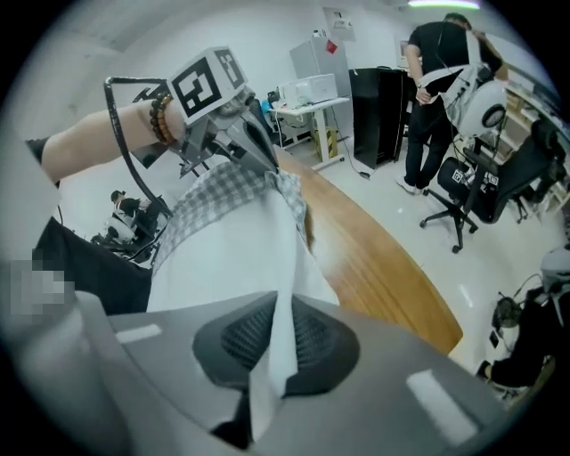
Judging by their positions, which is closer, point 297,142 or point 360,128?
point 360,128

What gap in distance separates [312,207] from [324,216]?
0.153ft

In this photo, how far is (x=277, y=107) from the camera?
118.8cm

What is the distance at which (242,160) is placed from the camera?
0.611ft

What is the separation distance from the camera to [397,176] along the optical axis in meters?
1.118

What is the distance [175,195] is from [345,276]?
2.592 metres

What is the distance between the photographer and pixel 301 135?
1.951 m

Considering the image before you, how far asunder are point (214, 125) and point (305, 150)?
2.035 metres

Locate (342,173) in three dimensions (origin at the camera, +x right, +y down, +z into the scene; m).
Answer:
(0.624, -0.592, 1.384)

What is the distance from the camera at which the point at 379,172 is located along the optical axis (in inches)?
48.27

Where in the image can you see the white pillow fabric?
[226,258]

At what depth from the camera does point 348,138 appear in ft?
5.704

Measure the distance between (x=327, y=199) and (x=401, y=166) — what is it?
1.542m

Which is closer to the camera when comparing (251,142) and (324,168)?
(251,142)

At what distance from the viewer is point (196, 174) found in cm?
171.5

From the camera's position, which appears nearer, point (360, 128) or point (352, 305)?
point (352, 305)

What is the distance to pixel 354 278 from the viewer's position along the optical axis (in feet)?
0.790

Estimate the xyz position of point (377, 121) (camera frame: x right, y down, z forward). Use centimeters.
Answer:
(79.0, -91.2, 87.0)
